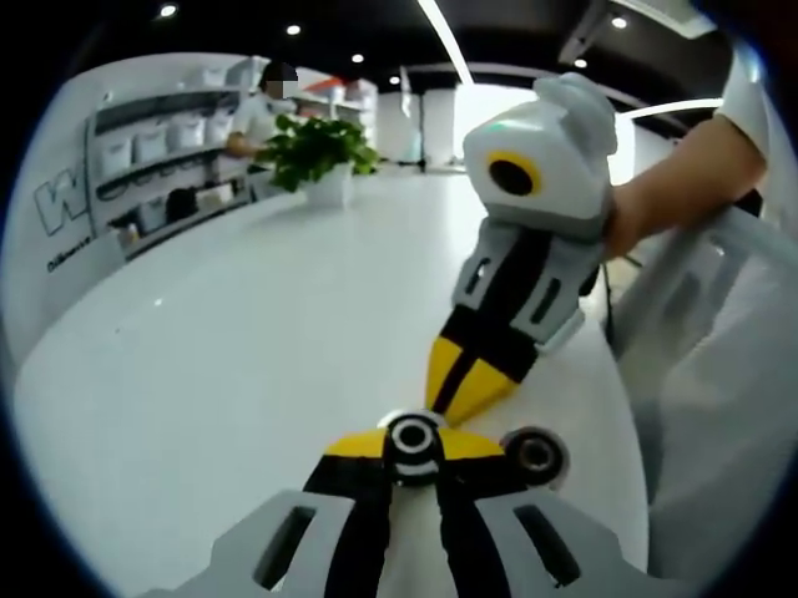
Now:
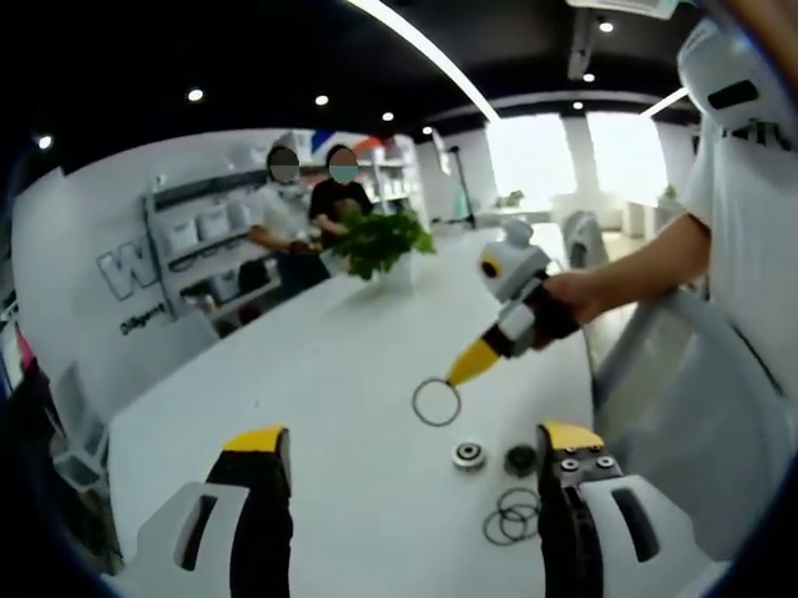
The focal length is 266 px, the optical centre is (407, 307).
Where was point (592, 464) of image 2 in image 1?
on the gripper
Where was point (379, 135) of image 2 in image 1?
[343, 76]
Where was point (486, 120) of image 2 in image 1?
[459, 81]
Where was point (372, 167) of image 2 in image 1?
[328, 105]
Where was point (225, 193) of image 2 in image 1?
[169, 116]
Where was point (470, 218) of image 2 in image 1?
[421, 163]
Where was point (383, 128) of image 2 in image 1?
[349, 71]
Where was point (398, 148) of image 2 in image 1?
[360, 92]
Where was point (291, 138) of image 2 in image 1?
[251, 63]
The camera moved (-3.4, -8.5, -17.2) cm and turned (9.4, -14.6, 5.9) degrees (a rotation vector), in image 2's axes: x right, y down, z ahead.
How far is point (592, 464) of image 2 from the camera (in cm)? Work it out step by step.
In image 1: it moves with the camera, so can't triangulate
Depth by eye ≈ 6.4 cm
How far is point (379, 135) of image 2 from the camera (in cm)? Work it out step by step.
In image 1: (343, 76)
Lens distortion: too large to triangulate
Depth by eye ≈ 389.7 cm
